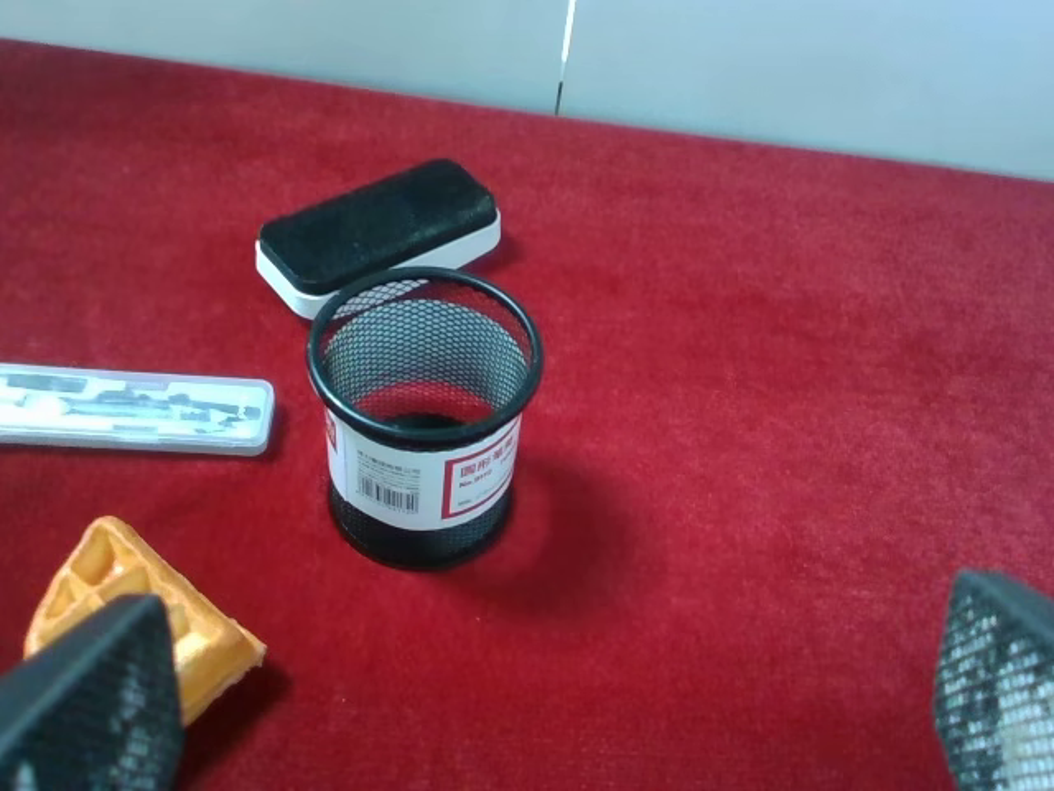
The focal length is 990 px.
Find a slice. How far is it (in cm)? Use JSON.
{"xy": [111, 564], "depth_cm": 37.6}
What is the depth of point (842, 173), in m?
0.64
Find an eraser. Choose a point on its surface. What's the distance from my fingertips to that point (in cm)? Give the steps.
Where the fingertips would meet: at (562, 656), depth ≈ 12.0 cm
Eraser: at (425, 215), depth ≈ 52.4 cm
Ahead = object depth − fingertip depth = 52.4 − 12.0 = 40.4 cm
Right of the fingertips ≈ -5.6 cm
Down from the fingertips ≈ -12.9 cm
Total distance = √(ahead² + right² + down²) = √(40.4² + (-5.6)² + (-12.9)²) = 42.8 cm
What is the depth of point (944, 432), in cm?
49.9
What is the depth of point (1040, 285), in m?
0.58
